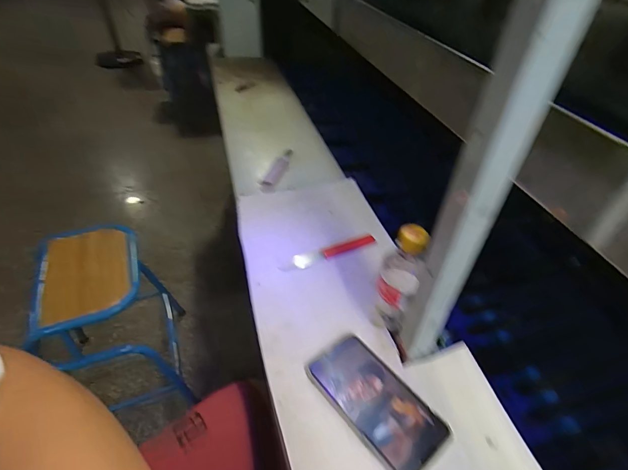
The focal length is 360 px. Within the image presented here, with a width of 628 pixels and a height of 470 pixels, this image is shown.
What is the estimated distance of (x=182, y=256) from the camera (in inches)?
61.37

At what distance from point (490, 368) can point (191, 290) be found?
121.8 centimetres

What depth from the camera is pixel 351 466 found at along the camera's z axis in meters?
0.367

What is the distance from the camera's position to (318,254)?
0.592 meters

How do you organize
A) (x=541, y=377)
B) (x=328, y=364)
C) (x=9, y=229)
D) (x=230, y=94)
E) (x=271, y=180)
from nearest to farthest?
(x=328, y=364) < (x=541, y=377) < (x=271, y=180) < (x=230, y=94) < (x=9, y=229)

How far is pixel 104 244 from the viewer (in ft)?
3.294

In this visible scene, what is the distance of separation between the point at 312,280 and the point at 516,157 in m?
0.351

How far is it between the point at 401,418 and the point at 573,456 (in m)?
0.252

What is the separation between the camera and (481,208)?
29.5cm

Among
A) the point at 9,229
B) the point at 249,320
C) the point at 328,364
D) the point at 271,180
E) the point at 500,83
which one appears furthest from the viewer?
the point at 9,229

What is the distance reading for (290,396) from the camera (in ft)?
1.376

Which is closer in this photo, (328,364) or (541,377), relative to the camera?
(328,364)

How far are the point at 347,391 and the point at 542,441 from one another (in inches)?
10.96

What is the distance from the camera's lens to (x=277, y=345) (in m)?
0.466

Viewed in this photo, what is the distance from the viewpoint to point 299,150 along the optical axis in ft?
2.923

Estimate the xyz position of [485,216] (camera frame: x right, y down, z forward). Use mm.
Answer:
(144, -16, 303)

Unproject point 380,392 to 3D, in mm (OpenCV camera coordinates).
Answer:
(76, 181, 421)

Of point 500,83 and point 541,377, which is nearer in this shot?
point 500,83

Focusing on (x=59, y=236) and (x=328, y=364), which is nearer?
(x=328, y=364)

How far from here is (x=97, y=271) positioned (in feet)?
3.396

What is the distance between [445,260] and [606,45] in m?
0.202

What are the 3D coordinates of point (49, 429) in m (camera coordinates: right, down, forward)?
(-0.194, 0.143, 0.271)

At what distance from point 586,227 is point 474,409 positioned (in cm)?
23.4
